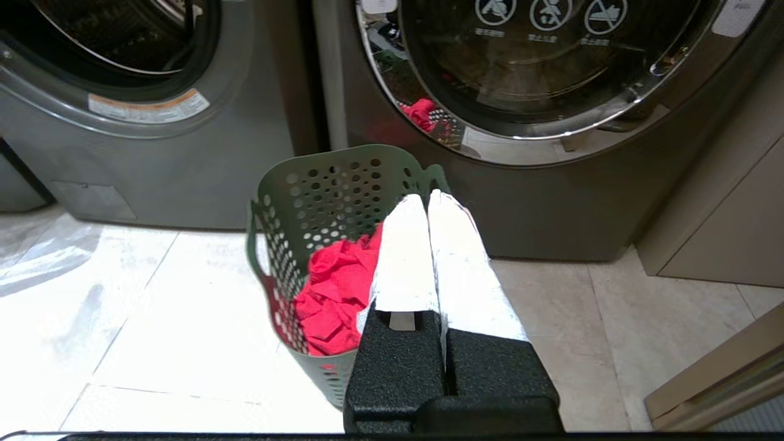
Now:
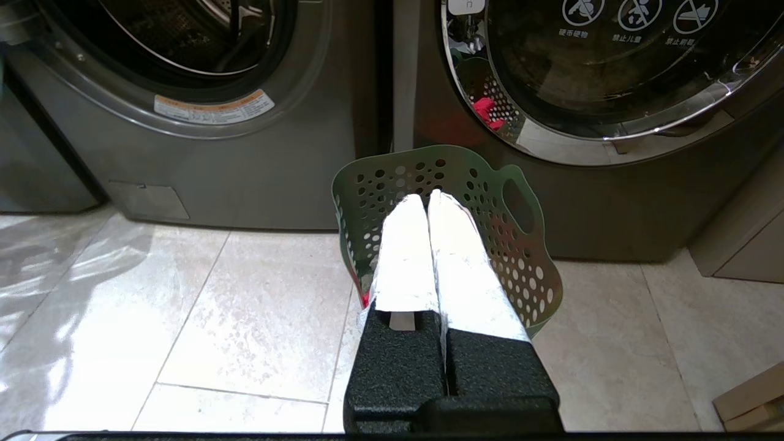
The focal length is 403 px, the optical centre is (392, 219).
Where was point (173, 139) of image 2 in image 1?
[110, 138]
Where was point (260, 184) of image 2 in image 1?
[203, 184]
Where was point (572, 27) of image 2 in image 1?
[488, 26]
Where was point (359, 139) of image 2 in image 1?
[296, 141]
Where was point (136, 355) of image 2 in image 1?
[72, 356]
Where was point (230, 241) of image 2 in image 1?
[178, 240]
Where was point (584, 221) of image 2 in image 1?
[526, 221]
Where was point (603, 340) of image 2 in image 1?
[542, 340]
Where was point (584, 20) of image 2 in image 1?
[498, 19]
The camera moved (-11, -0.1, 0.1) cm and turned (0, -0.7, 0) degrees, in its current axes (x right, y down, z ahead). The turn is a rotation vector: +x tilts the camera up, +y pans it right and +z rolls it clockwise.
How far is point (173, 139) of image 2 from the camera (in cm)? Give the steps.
In image 1: (110, 138)
Lens distortion: small
Corrected for the turn = (110, 138) rotated by (0, 0.7, 0) degrees = (117, 139)
Parallax in x = 117 - 173 = -56 px
Pixels from centre = 117 - 392 = -275 px
Depth = (focal length · move right - pixels from centre · move ahead) / parallax = (403 · (-11) - (-275) · 0.1) / (-56) = (-4433 - (-27.5)) / (-56) = -4405.5 / (-56) = 78.7 cm
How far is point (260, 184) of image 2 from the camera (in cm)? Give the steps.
In image 1: (203, 184)
Lens distortion: small
Corrected for the turn = (203, 184) rotated by (0, 0.7, 0) degrees = (209, 184)
Parallax in x = 209 - 260 = -51 px
Pixels from centre = 209 - 392 = -183 px
Depth = (focal length · move right - pixels from centre · move ahead) / parallax = (403 · (-11) - (-183) · 0.1) / (-51) = (-4433 - (-18.3)) / (-51) = -4414.7 / (-51) = 86.6 cm
